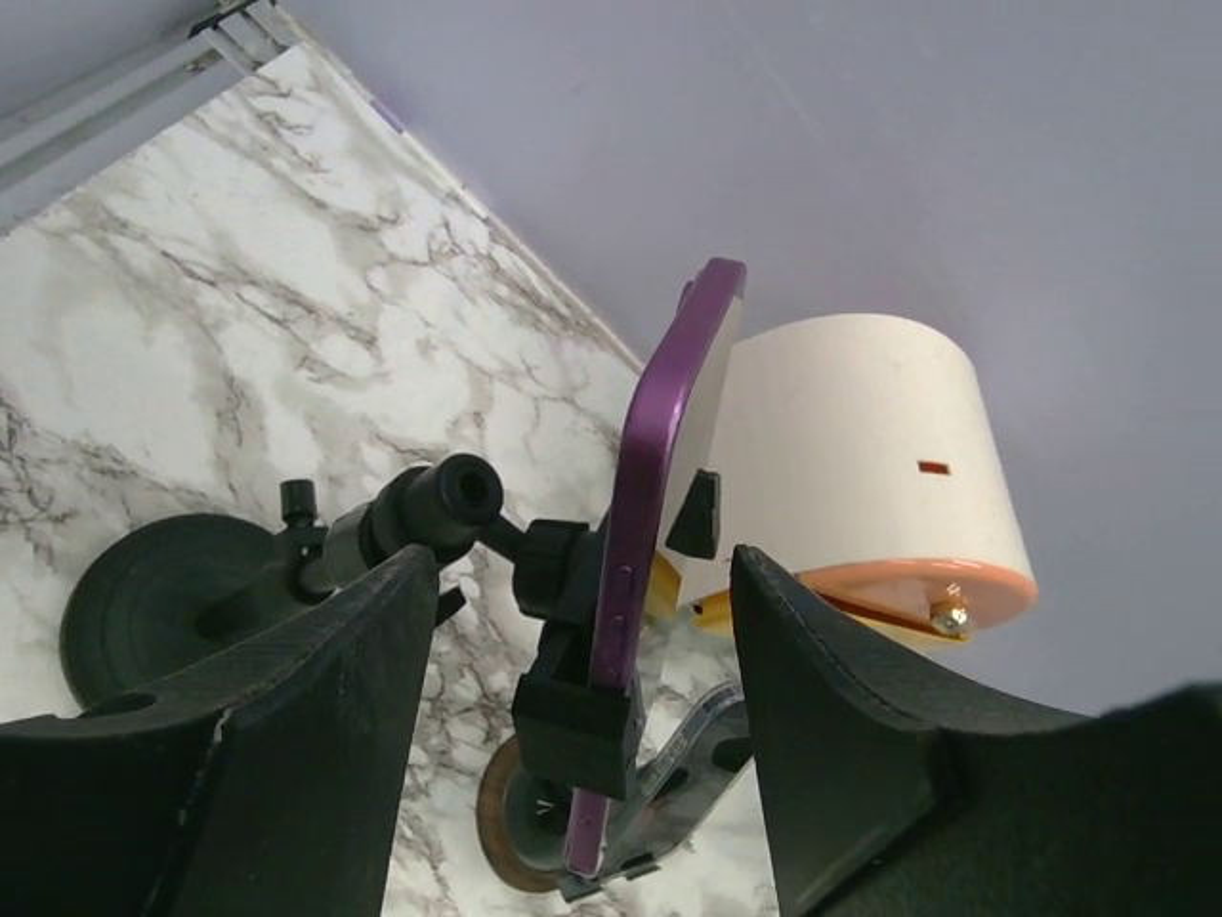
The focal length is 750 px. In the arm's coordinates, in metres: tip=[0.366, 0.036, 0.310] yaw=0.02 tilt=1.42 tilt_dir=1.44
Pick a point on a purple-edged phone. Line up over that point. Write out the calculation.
Purple-edged phone: pixel (659, 478)
Where the gripper would land: (583, 562)
Offset right in the image: about -0.020 m (measured in the arm's xy plane; from this camera angle, the point appears right of the landing spot)
Offset up in the image: about -0.003 m
Image right, in the arm's axes = (cos(yaw), sin(yaw)) = (cos(0.02), sin(0.02)) = (1.000, 0.020)
Image up, in the arm's axes = (-sin(yaw), cos(yaw)) = (-0.020, 1.000)
Move = offset right * image right + offset up * image up = -0.020 * (1.000, 0.020) + (-0.003) * (-0.020, 1.000) = (-0.020, -0.003) m
Goal = tip + move = (0.366, 0.036) + (-0.020, -0.003) = (0.346, 0.033) m
Distance to move = sqrt((-0.020)^2 + (-0.003)^2) = 0.02022 m
Lined up before moving (within 0.02 m)? 0.02022 >= 0.02, so no
